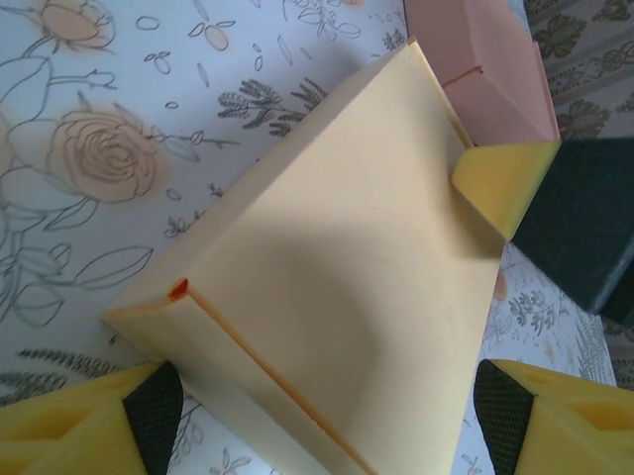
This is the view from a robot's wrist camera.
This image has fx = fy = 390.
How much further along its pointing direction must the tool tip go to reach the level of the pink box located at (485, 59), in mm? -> About 182 mm.
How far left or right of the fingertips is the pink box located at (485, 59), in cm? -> 9.6 cm right.
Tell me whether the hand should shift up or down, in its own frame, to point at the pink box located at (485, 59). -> Up.
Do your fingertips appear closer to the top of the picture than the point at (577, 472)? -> Yes.
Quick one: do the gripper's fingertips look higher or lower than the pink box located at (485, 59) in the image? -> Lower.
